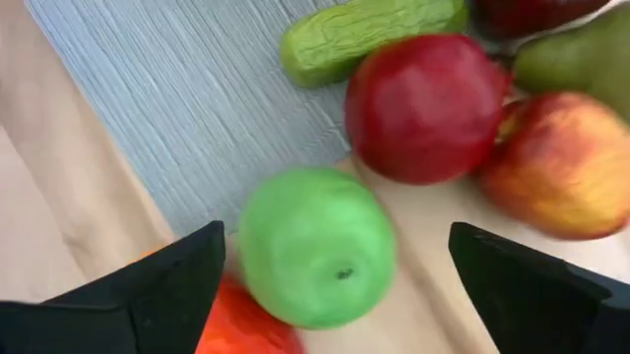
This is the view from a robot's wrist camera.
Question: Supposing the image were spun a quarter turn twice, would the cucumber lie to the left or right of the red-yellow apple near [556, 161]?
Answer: right

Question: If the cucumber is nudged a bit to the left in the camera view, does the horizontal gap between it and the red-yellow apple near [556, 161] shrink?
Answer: no

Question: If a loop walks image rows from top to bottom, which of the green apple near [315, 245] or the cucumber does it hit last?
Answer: the green apple

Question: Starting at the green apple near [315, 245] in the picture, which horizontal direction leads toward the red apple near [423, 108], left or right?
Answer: right

